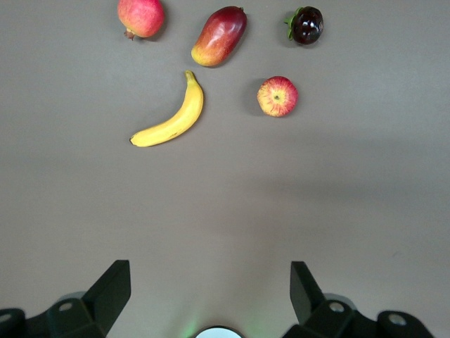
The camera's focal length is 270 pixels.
If the pomegranate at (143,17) were slid sideways to the farther side edge of the photo, which edge would it reach, right or left?
A: right
B: left
Answer: A
Suppose the lens faces south horizontally: is the pomegranate more to the east or west of the image centre?
A: east
B: west
Answer: A
If someone pokes the right side of the banana from the camera's perspective, does it slide closer or farther with respect to the apple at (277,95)?
A: closer
B: farther
Answer: B
Which side of the apple would I tap, left or right as seen in the image, to move it closer to the banana?
A: left
B: right
Answer: B
